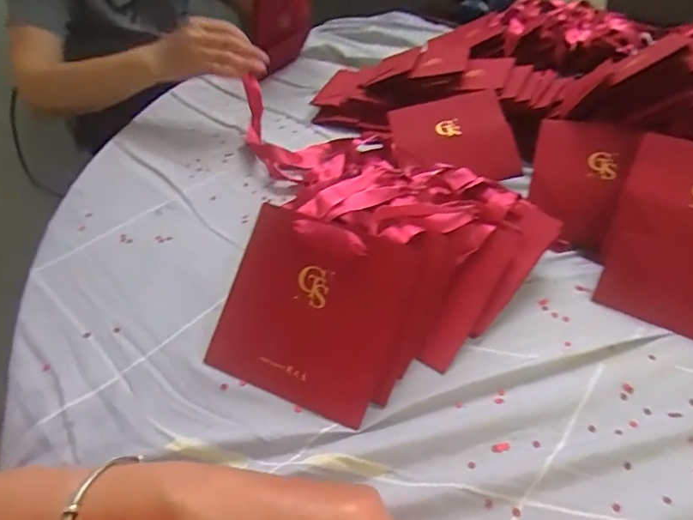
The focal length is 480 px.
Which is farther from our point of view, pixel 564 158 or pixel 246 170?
pixel 246 170

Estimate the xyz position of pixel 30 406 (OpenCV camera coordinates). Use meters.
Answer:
(-0.236, 0.110, 0.384)

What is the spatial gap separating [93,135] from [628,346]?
84.7 centimetres

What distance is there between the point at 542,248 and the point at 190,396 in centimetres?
32.8

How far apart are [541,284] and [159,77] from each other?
22.45 inches

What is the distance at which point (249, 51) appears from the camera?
2.061 ft

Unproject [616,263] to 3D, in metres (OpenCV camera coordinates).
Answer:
(0.255, 0.003, 0.434)

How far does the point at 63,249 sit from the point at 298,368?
0.309 m

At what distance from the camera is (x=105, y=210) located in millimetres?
560

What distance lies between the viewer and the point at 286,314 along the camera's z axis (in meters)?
0.377

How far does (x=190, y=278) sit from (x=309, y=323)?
156 mm

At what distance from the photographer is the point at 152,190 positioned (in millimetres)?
581

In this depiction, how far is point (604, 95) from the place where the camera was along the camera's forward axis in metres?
0.497

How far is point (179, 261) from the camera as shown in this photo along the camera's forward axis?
0.491 meters

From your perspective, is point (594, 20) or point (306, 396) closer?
point (306, 396)

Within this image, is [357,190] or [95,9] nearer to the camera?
[357,190]

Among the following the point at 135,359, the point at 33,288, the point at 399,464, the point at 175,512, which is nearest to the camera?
the point at 175,512

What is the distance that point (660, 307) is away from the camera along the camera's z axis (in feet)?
1.359

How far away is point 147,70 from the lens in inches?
26.35

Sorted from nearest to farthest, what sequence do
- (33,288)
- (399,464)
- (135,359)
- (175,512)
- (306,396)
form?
(175,512), (399,464), (306,396), (135,359), (33,288)

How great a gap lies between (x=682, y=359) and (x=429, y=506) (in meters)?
0.254

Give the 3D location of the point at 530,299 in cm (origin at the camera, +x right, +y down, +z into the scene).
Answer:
(17.2, 3.7, 43.5)

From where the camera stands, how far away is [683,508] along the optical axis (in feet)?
0.965
